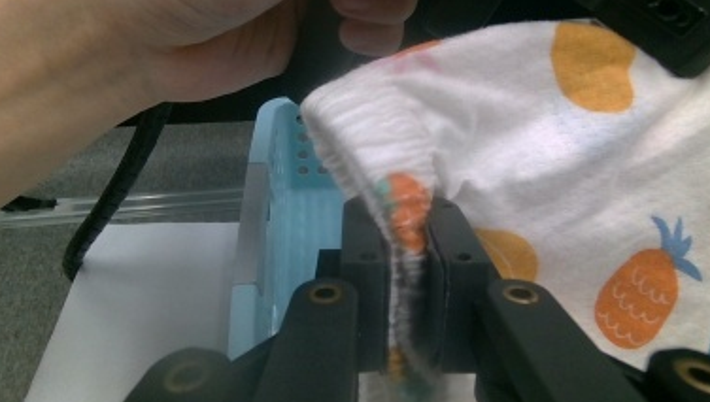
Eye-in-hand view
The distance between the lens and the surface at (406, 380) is 85 millimeters.
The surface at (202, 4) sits 121 millimeters from the camera.
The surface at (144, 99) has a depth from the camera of 157 millimeters.
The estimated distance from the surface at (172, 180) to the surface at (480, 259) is 1335 millimeters.
